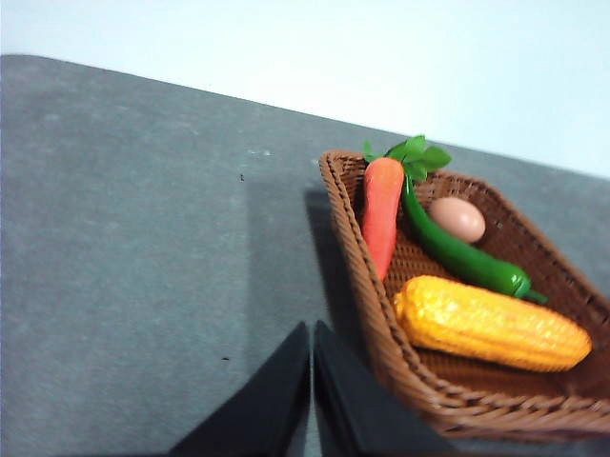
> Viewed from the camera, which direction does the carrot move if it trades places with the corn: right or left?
Right
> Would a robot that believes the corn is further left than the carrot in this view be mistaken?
Yes
